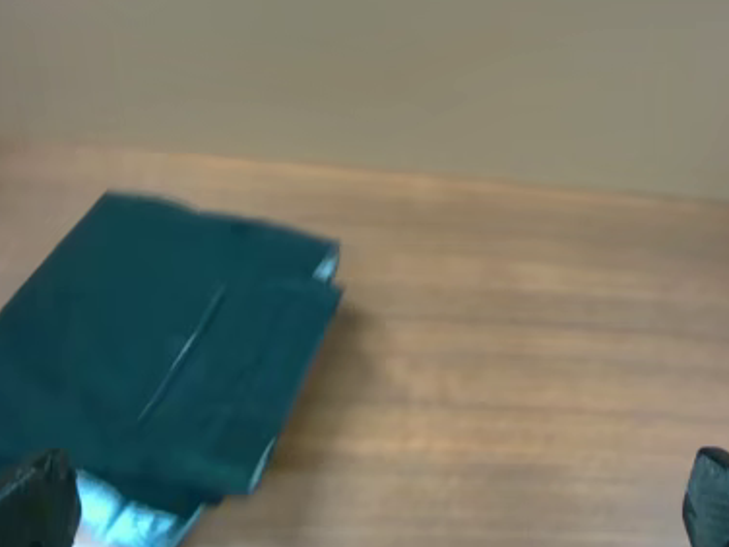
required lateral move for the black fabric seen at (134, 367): Left
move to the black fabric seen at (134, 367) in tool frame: 19.8 cm left / 22.2 cm down / 33.0 cm forward
